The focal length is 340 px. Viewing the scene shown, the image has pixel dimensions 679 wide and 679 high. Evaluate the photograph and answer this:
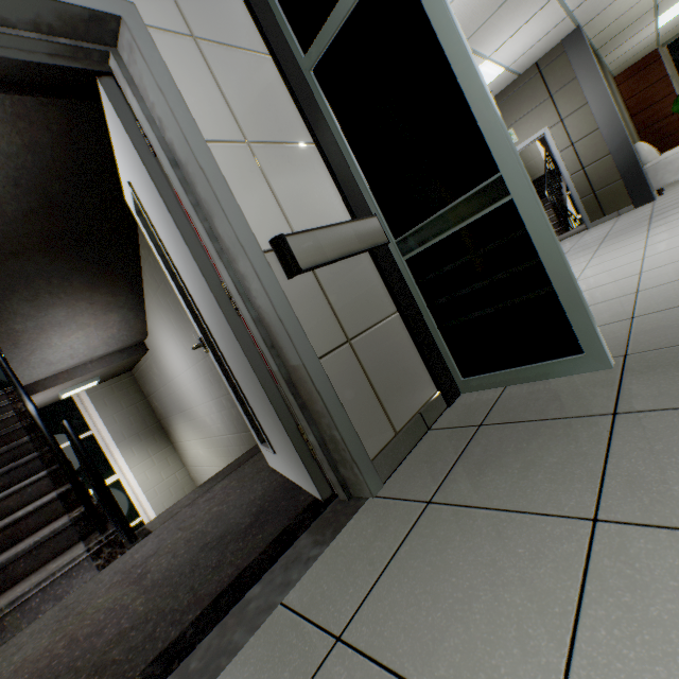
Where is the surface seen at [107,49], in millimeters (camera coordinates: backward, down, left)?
(-1341, -1146, 916)

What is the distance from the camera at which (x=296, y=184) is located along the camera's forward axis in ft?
5.41

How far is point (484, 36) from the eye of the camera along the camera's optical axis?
4.77m

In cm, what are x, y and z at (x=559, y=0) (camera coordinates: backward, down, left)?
(-486, -485, -315)

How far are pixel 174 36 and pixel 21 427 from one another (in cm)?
377

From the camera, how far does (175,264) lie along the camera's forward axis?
1.89 meters

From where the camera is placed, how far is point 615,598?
25.9 inches

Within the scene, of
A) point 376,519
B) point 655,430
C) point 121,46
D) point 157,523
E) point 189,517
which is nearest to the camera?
point 655,430

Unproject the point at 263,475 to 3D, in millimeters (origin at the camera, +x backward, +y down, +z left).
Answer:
(-2303, 925, 515)

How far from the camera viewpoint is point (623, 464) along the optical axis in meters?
0.95

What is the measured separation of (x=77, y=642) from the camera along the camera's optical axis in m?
1.45

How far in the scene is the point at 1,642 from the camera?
179 cm

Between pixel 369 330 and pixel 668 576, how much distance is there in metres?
1.25

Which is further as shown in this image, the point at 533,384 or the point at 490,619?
the point at 533,384

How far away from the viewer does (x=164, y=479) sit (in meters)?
6.30

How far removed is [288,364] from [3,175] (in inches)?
124

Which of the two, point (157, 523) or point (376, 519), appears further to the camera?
point (157, 523)

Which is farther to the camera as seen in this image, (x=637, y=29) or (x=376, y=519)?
(x=637, y=29)

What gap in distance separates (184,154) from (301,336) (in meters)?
0.86

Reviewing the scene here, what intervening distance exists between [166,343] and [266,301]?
3.91 meters

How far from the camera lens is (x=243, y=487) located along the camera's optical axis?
228cm

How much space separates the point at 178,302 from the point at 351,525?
11.1 feet

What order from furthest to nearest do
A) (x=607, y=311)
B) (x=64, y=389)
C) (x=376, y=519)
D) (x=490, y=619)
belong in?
(x=64, y=389) → (x=607, y=311) → (x=376, y=519) → (x=490, y=619)
